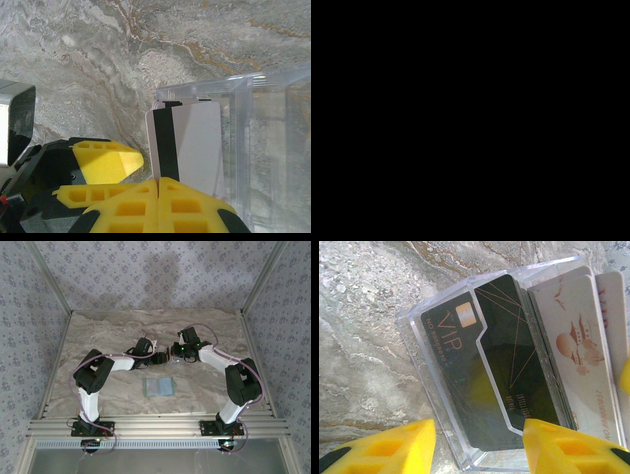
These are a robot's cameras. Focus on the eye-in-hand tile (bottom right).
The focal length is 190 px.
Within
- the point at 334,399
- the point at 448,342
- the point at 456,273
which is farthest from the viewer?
the point at 456,273

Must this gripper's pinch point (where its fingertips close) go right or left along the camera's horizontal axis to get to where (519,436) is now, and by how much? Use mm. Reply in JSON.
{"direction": "right", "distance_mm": 22}

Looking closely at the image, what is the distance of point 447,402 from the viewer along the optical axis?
12.0 centimetres

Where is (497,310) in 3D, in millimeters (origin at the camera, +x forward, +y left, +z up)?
(92, -10, 23)

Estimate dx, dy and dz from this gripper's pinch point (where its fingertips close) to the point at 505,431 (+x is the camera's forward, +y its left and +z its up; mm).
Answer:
(16, -15, -8)

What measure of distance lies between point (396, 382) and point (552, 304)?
0.09 m

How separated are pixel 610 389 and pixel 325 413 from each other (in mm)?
129

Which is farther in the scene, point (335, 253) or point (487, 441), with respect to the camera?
point (487, 441)

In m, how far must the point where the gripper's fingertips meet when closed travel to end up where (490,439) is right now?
0.03

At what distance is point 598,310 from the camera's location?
0.07 metres

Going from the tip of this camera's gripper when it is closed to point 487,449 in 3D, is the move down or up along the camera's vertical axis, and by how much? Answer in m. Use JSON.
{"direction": "down", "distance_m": 0.022}

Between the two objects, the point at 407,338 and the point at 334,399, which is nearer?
the point at 334,399

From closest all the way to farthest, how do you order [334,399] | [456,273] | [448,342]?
[334,399] → [448,342] → [456,273]

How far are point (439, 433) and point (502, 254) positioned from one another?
164mm

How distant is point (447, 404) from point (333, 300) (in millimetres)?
81

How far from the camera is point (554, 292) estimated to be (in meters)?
0.09

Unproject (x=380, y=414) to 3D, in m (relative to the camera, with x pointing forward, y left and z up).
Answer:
(0.095, 0.048, -0.029)

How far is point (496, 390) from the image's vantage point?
0.342ft

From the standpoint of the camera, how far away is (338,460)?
0.06 metres

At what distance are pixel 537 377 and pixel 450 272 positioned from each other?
0.314 ft

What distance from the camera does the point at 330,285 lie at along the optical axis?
0.09 m

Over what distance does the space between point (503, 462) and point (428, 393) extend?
0.08m

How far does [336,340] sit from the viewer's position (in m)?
0.09

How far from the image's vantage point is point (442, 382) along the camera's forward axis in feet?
0.39

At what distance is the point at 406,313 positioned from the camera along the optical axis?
4.37 inches

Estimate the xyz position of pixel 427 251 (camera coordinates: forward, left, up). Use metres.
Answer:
(0.126, 0.033, 0.071)

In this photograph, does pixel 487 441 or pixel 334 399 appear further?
pixel 487 441
